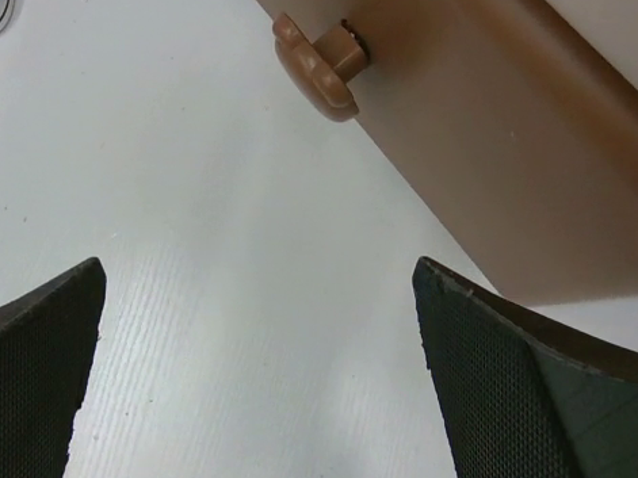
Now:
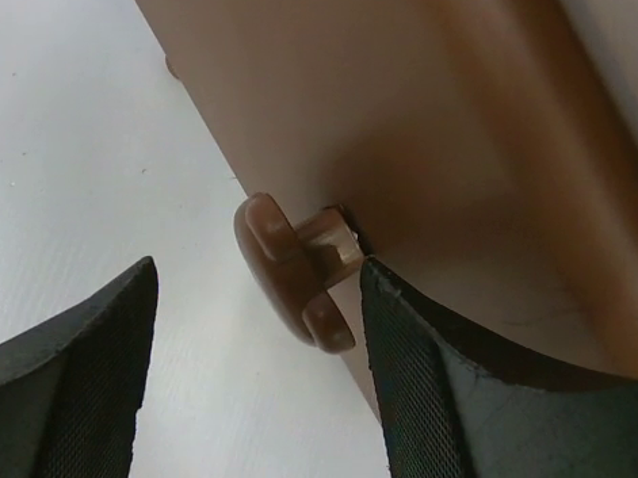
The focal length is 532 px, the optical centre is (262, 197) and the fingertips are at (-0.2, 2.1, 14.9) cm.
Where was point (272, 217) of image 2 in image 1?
[285, 24]
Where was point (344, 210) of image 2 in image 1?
[348, 24]
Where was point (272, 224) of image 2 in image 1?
[286, 29]
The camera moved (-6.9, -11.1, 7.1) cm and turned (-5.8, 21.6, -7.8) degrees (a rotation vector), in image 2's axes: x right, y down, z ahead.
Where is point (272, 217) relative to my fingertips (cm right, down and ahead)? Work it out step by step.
Match in image 1: (285, 24)
Lens distortion: small
With the camera's turn undone = (285, 24) rotated by (5.8, -21.6, 7.8) degrees = (105, -58)
Disparity in y = -58 - 217 = -275 px
Pixels from centre = -58 - 197 = -255 px
Depth = (focal length · move down - pixels from centre · move ahead) / disparity = (532 · (-11.1) - (-255) · 7.1) / (-275) = (-5905.2 - (-1810.5)) / (-275) = -4094.7 / (-275) = 14.9 cm
Right of the camera = (x - centre x) · depth / focal length = (272 - 262) · 14.9 / 532 = 0.3 cm
Down from the camera = (y - centre y) · depth / focal length = (217 - 197) · 14.9 / 532 = 0.6 cm
Offset = (right, down, depth) - fingertips = (0.3, 0.6, 14.9) - (-0.2, 2.1, 14.9) = (0.5, -1.5, 0.0) cm
If I closed now, would that point be between the fingertips? maybe
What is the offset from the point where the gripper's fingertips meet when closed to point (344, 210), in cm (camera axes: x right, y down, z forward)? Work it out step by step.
Match in image 1: (348, 24)
Lens distortion: small
With the camera's turn undone = (348, 24) rotated by (5.8, -21.6, 7.8) degrees = (173, -39)
Disparity in y = -39 - 210 = -249 px
Pixels from centre = -39 - 197 = -236 px
Depth = (focal length · move down - pixels from centre · move ahead) / disparity = (532 · (-11.1) - (-236) · 7.1) / (-249) = (-5905.2 - (-1675.6)) / (-249) = -4229.6 / (-249) = 17.0 cm
Right of the camera = (x - centre x) · depth / focal length = (344 - 262) · 17.0 / 532 = 2.6 cm
Down from the camera = (y - centre y) · depth / focal length = (210 - 197) · 17.0 / 532 = 0.4 cm
Offset = (right, down, depth) - fingertips = (2.6, 0.4, 17.0) - (-0.2, 2.1, 14.9) = (2.8, -1.7, 2.1) cm
If I closed now, would that point be between the fingertips? no
